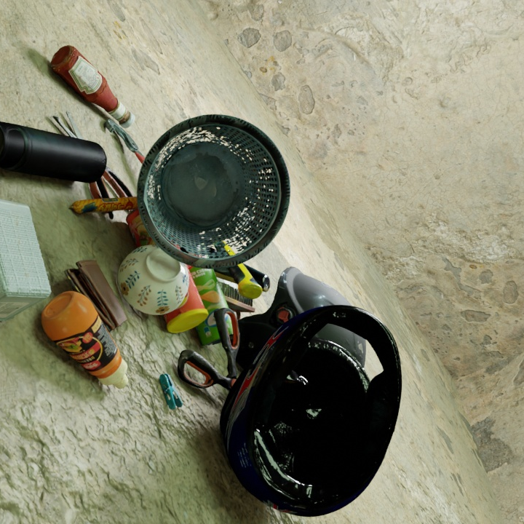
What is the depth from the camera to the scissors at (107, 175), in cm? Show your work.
Opposite edges: (53, 116), (123, 210)
Physical size across the line of sight: about 20.4 cm
Apparent size = sqrt((123 - 53)^2 + (210 - 116)^2) = 117 px
Focal length: about 670 px
Depth = focal length * physical size / apparent size = 670 * 20.4 / 117 = 116.8 cm
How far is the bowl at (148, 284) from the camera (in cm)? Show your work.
Opposite edges: (116, 279), (189, 279)
Physical size across the line of sight: about 11.2 cm
Apparent size = 189 - 116 = 73 px
Depth = focal length * physical size / apparent size = 670 * 11.2 / 73 = 102.8 cm
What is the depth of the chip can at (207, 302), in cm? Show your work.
Opposite edges: (204, 268), (180, 333)
Physical size across the line of sight: about 12.2 cm
Apparent size = sqrt((204 - 180)^2 + (333 - 268)^2) = 69 px
Depth = focal length * physical size / apparent size = 670 * 12.2 / 69 = 118.5 cm
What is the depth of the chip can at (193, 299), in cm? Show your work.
Opposite edges: (134, 209), (188, 330)
Physical size across the line of sight: about 22.2 cm
Apparent size = sqrt((188 - 134)^2 + (330 - 209)^2) = 133 px
Depth = focal length * physical size / apparent size = 670 * 22.2 / 133 = 111.8 cm
